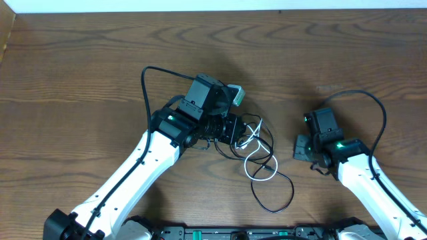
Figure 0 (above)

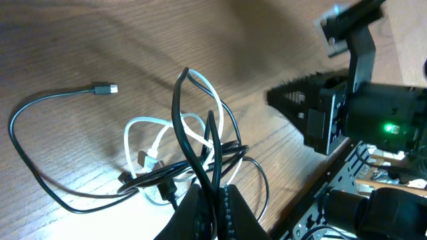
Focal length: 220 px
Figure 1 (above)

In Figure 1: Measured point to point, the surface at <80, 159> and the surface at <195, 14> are 222 mm apart.
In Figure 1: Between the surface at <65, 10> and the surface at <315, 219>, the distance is 462 mm.
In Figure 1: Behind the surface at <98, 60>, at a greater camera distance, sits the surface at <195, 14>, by 62 mm.
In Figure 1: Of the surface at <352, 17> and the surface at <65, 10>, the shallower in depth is the surface at <352, 17>.
